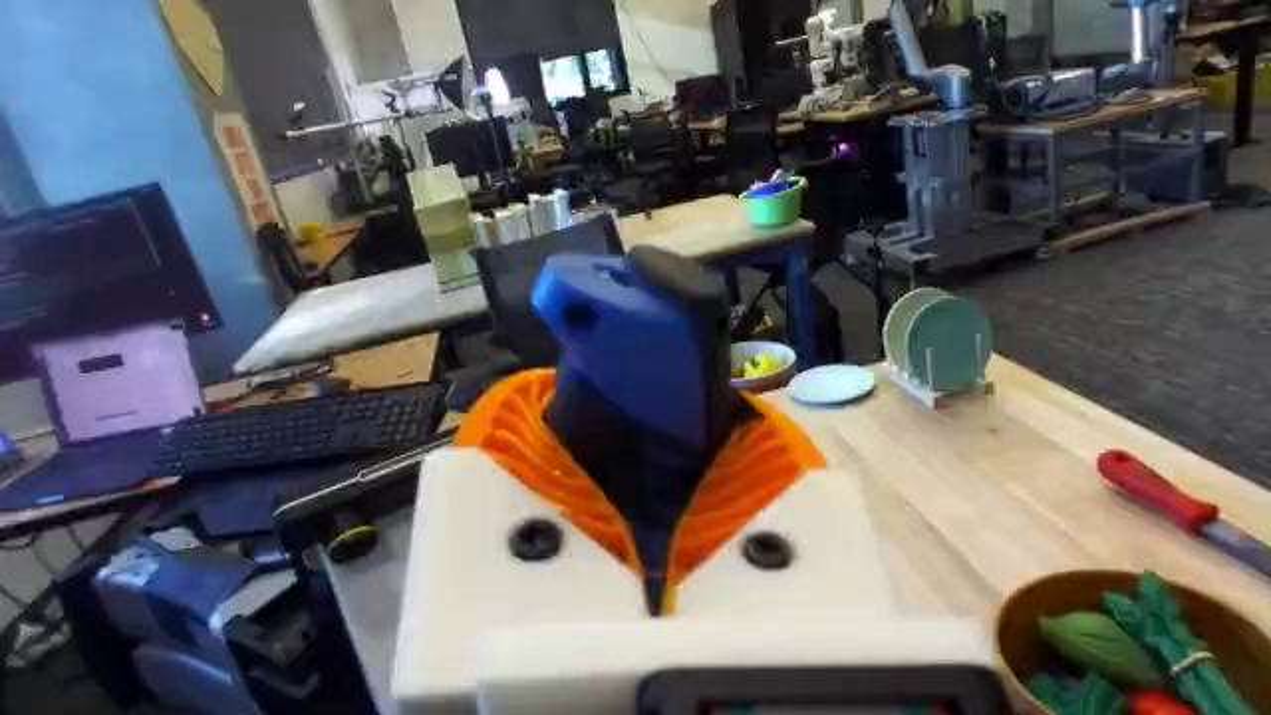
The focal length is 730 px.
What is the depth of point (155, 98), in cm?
256.3
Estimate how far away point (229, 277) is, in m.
2.775
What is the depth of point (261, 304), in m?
2.823
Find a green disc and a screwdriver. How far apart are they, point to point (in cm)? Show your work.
Green disc: pixel (946, 326), depth ≈ 87.6 cm
Screwdriver: pixel (1123, 469), depth ≈ 65.5 cm
Offset across the image ≈ 15.2 cm
Depth offset = 87.6 − 65.5 = 22.1 cm
Total distance = √(offset across the image² + depth offset²) = √(15.2² + 22.1²) = 26.8 cm
